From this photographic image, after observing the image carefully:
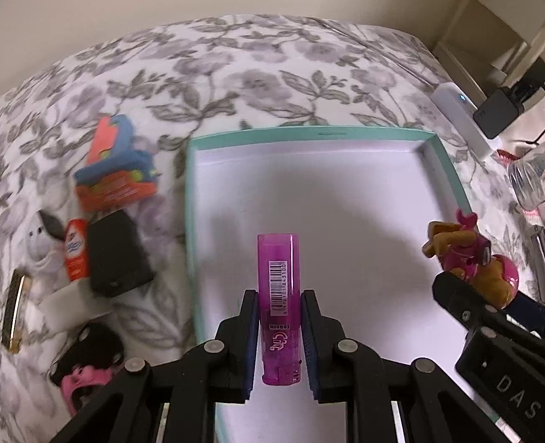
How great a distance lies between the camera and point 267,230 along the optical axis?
0.189 meters

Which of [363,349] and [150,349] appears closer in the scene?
[363,349]

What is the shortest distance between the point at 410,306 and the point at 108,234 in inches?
9.13

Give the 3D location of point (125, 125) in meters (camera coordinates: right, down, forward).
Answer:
(-0.139, -0.092, 0.203)

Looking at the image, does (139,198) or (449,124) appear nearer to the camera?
(139,198)

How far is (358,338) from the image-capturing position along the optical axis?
16.4cm

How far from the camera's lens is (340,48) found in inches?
11.67

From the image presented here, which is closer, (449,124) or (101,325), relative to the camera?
(101,325)

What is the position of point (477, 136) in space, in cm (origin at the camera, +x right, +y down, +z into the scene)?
(26.1, -11.3, 23.9)

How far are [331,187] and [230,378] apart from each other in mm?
170

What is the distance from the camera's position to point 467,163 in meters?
0.243

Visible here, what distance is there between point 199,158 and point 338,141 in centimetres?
11.8

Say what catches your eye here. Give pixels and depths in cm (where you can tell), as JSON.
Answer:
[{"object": "small red bottle", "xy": [75, 254], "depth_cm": 15.4}, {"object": "flowered cloth", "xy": [235, 69], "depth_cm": 25.9}, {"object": "black box", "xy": [118, 254], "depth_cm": 14.9}, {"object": "gold bar", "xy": [15, 313]}, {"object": "teal-rimmed tray", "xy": [190, 212], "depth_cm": 16.1}]

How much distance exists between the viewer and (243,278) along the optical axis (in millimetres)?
175

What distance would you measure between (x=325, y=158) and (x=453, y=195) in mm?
130

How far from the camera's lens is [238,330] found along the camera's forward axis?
91 mm

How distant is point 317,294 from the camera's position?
0.572ft

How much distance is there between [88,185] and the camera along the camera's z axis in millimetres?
164
